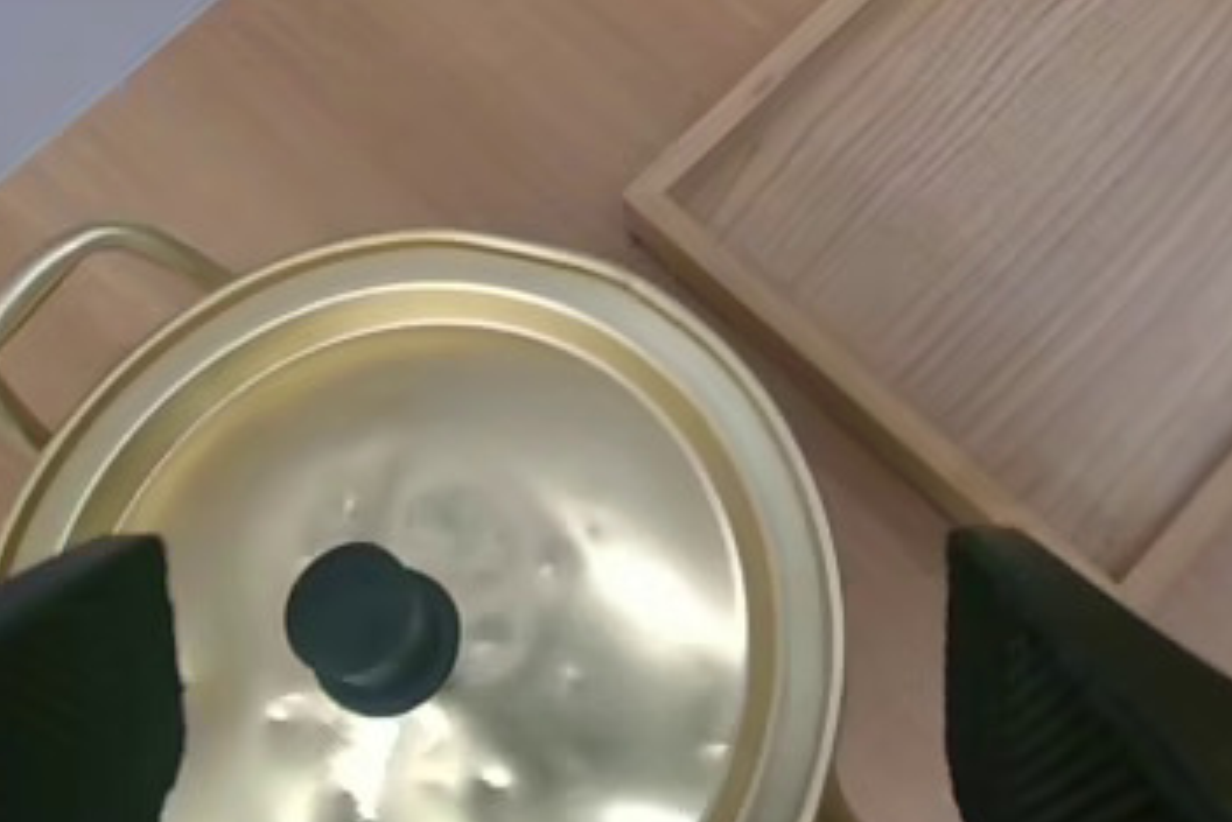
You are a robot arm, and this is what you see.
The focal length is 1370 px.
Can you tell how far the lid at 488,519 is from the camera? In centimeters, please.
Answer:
26.4 cm
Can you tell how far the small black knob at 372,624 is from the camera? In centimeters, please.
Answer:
23.2 cm
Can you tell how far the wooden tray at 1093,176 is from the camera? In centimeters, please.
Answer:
35.6 cm
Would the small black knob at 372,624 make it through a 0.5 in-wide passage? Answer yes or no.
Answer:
no
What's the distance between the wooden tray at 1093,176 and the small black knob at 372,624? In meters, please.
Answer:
0.218 m
